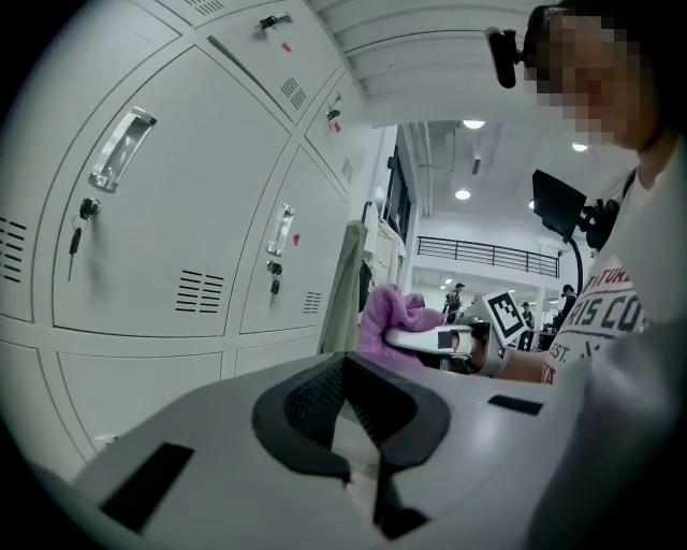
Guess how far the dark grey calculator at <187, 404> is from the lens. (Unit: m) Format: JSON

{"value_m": null}

